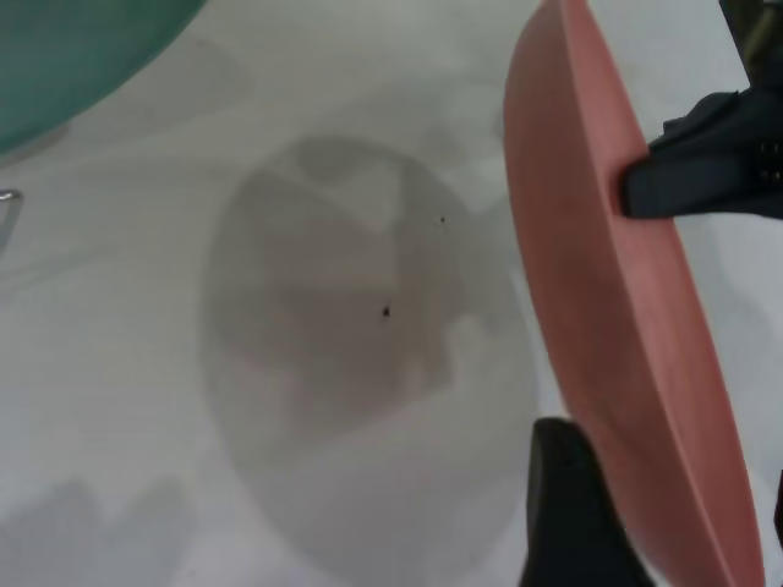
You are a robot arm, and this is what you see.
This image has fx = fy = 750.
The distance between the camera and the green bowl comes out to 22.4 centimetres.
